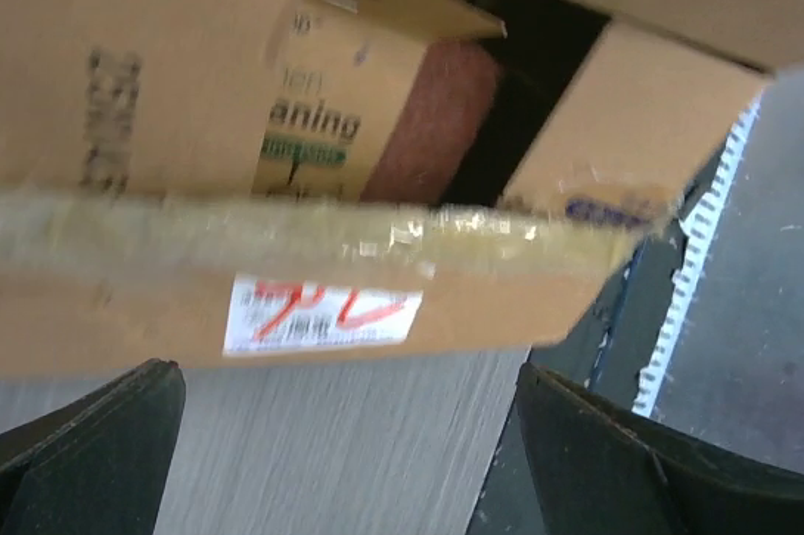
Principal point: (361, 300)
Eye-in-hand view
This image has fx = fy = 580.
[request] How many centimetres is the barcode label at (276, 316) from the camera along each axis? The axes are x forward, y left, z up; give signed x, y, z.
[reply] [20.6, 3.0, -0.5]
